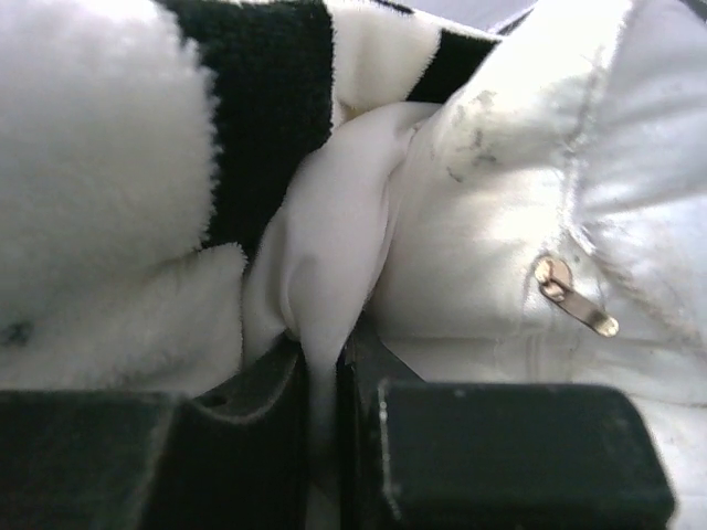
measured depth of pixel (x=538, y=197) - 0.128 metres.
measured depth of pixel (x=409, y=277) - 0.130 metres.
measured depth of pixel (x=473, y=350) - 0.126 metres.
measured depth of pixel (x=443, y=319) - 0.128 metres.
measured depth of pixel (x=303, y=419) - 0.098 metres.
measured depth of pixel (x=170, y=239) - 0.079 metres.
